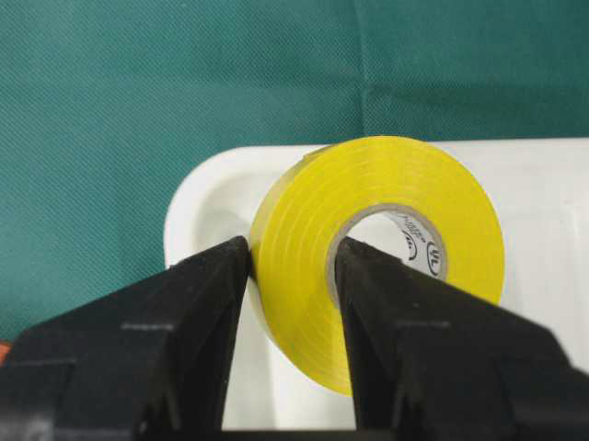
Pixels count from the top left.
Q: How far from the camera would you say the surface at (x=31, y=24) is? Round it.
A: The surface at (x=31, y=24) sits about 22 centimetres away.
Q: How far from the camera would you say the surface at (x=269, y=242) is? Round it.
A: The surface at (x=269, y=242) sits about 14 centimetres away.
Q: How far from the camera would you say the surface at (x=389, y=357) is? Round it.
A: The surface at (x=389, y=357) sits about 9 centimetres away.
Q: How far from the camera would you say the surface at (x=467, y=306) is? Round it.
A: The surface at (x=467, y=306) sits about 9 centimetres away.
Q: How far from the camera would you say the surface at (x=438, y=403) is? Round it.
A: The surface at (x=438, y=403) sits about 8 centimetres away.
